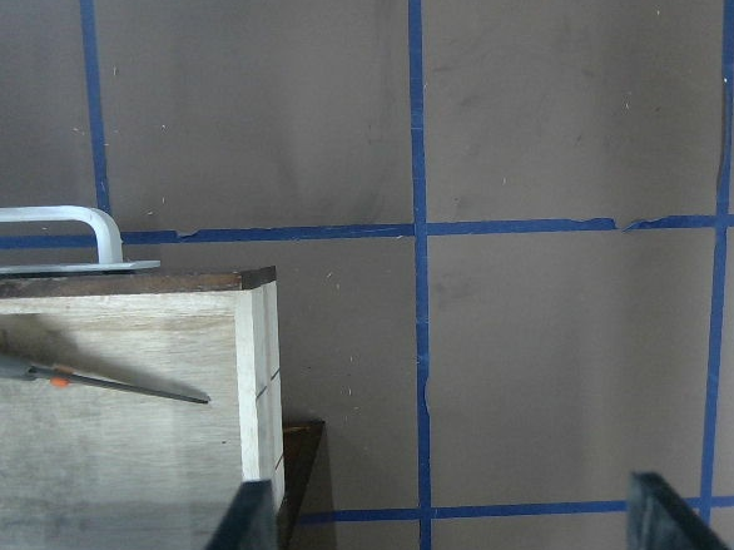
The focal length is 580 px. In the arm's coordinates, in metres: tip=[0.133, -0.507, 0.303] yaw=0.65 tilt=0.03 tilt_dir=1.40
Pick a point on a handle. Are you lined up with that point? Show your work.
Handle: pixel (107, 232)
Where the gripper would land: (413, 320)
Error right in the picture ≈ -0.162 m
Error up in the picture ≈ 0.073 m
Picture right, in the arm's axes = (cos(yaw), sin(yaw)) = (cos(0.65), sin(0.65)) = (0.796, 0.605)
Picture up, in the arm's axes = (-sin(yaw), cos(yaw)) = (-0.605, 0.796)
Move = error right × picture right + error up × picture up = -0.162 × (0.796, 0.605) + 0.073 × (-0.605, 0.796) = (-0.173, -0.040) m
New position = tip + move = (0.133, -0.507) + (-0.173, -0.040) = (-0.040, -0.547) m
Length of the move = √((-0.173)² + (-0.040)²) = 0.178 m
Lined up (within 0.02 m)? 0.178 ≥ 0.02, so no
